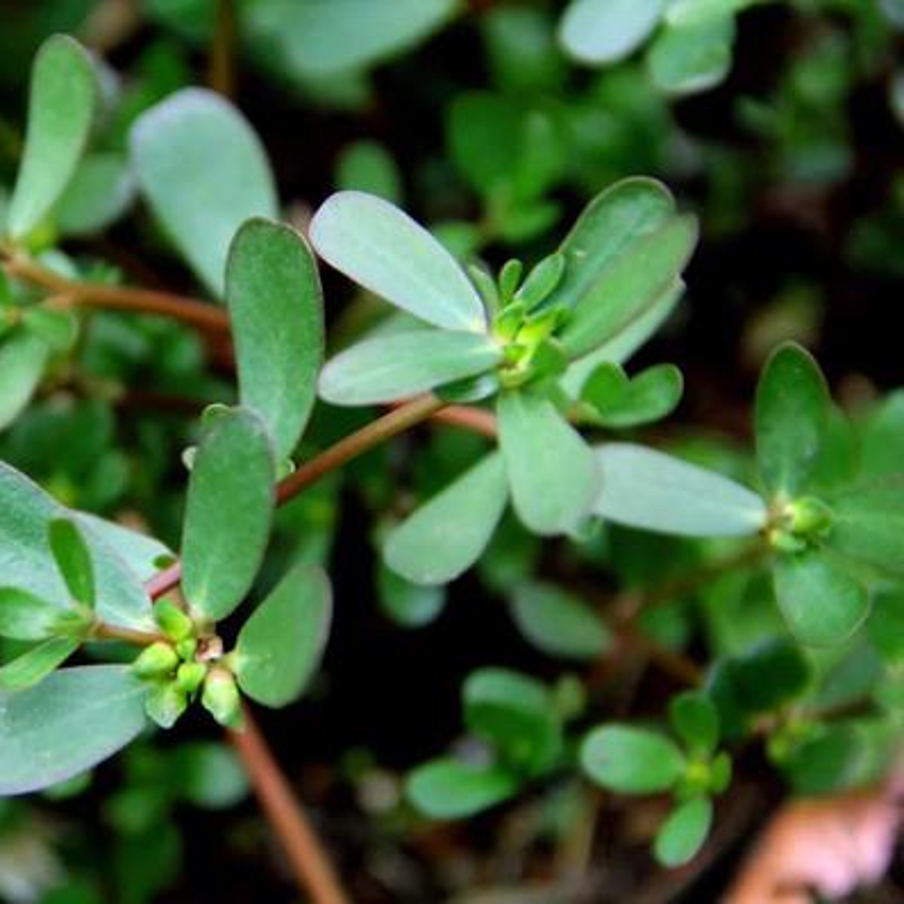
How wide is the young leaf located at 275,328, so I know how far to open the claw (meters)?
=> Approximately 0.007 m.
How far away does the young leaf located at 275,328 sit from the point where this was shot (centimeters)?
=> Approximately 21.7 cm.
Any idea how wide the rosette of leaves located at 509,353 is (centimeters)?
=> Approximately 3.9 cm.
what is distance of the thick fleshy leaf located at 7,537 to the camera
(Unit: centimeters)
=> Approximately 21.3 cm.
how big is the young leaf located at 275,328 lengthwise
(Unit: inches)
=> Approximately 0.8 in.
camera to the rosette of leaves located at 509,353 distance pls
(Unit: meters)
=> Approximately 0.217 m.
